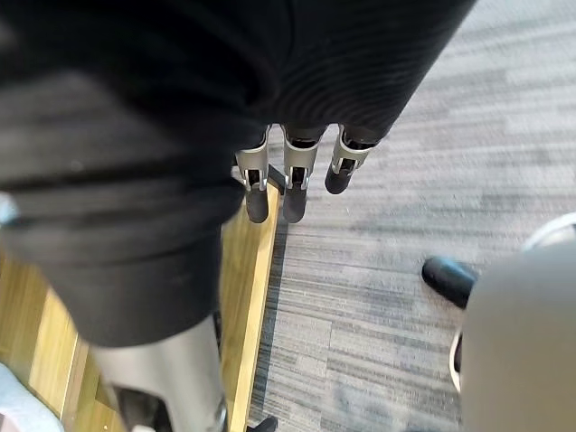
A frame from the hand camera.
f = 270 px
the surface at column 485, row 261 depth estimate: 49 cm.
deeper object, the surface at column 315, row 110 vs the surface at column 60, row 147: The surface at column 315, row 110.
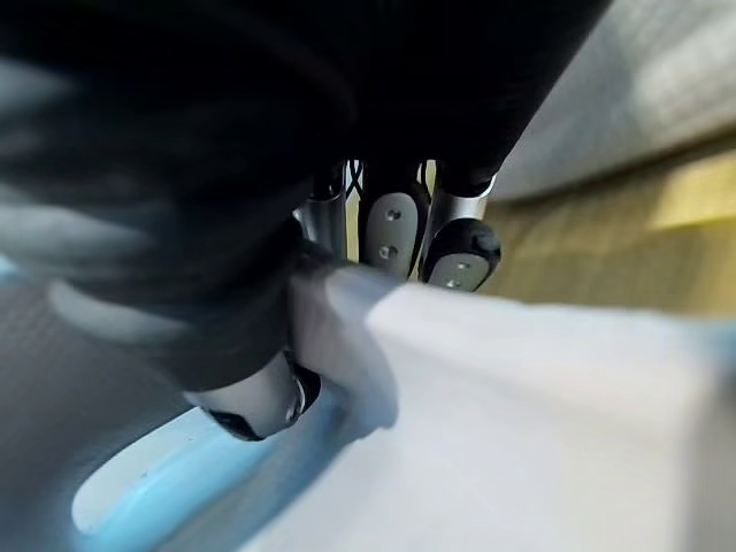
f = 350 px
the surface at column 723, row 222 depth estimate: 11 cm.
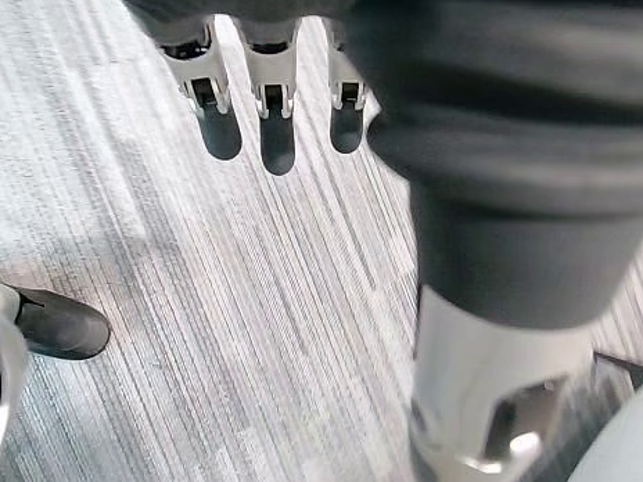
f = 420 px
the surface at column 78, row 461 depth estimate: 50 cm.
